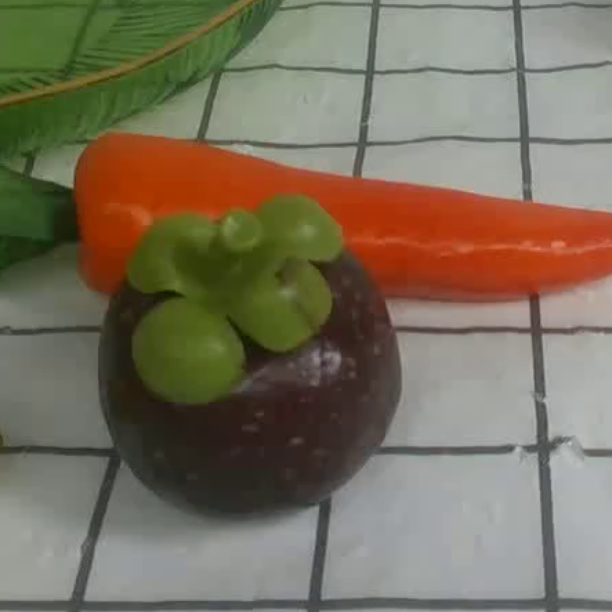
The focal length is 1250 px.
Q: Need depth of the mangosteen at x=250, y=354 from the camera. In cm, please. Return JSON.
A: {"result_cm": 24.8}
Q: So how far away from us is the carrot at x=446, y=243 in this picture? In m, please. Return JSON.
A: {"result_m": 0.319}
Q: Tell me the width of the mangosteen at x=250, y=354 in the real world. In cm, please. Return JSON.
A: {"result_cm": 6.2}
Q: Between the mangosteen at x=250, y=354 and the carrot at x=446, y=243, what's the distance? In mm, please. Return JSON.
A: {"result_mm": 85}
